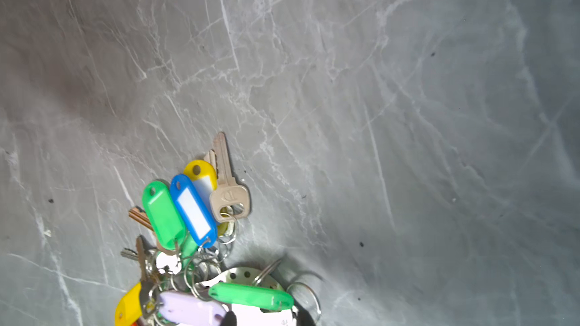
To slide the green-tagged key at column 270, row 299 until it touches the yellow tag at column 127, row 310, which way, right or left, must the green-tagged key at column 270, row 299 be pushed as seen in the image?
left

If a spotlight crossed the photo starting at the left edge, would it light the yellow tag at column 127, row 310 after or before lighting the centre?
before

